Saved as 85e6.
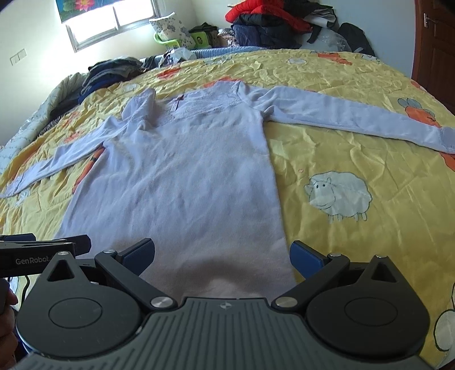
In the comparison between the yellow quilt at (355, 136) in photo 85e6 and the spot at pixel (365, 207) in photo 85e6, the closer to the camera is the spot at pixel (365, 207) in photo 85e6.
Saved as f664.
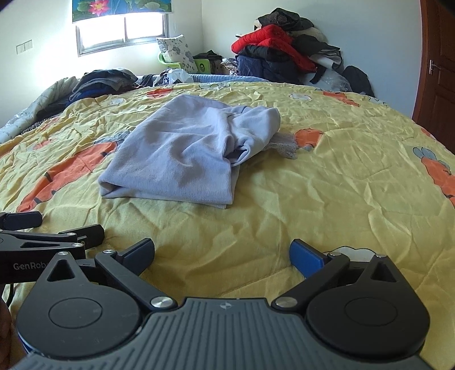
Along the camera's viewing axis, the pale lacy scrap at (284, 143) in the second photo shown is two hundred fifty-three millimetres out.
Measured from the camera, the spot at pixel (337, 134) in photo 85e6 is two hundred sixty-two millimetres away.
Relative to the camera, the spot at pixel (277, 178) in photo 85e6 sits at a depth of two hundred twenty-six millimetres.
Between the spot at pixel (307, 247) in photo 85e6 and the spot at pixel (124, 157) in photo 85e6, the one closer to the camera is the spot at pixel (307, 247) in photo 85e6.
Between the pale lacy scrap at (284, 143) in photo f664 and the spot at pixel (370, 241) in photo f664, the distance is one hundred fifty-seven millimetres.
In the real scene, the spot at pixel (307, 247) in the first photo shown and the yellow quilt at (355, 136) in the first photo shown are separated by two hundred twenty-two millimetres, point to point.
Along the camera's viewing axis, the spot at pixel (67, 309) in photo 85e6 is forty-one millimetres out.
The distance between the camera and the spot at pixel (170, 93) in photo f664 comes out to five hundred ninety-eight millimetres.
